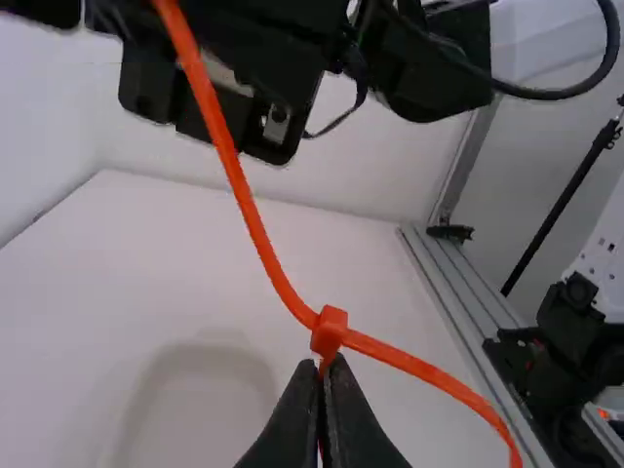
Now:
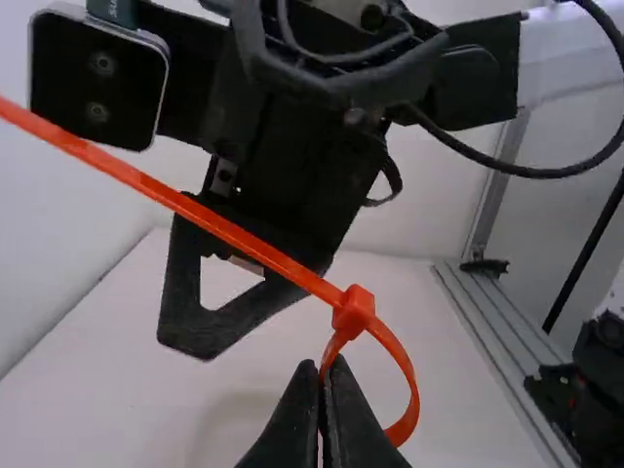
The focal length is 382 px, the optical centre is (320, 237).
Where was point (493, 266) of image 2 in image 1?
[458, 232]
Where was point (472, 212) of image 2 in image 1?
[443, 176]
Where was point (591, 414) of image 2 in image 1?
[546, 376]
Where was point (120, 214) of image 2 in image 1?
[62, 148]
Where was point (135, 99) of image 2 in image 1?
moved
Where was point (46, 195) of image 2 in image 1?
out of view
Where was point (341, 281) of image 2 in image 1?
[306, 237]
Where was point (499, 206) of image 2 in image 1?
[470, 172]
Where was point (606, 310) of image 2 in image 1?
[575, 272]
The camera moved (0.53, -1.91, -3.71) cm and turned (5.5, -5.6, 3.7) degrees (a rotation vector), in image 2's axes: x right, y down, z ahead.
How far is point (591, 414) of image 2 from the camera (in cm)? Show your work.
Match in image 1: (546, 376)
Lens distortion: small
Corrected for the turn = (546, 376) rotated by (-5.5, 5.6, -3.7) degrees = (622, 413)
Parallax in x = 622 - 591 = 31 px
Pixels from centre = 622 - 320 = 302 px
Depth = (focal length · move right - pixels from centre · move ahead) / parallax = (382 · 0.53 - 302 · (-3.71)) / 31 = (202.46 - (-1120.42)) / 31 = 1322.88 / 31 = 42.7 cm
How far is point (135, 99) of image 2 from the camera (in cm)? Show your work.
Match in image 1: it moved, so can't triangulate
Depth ≈ 14.4 cm
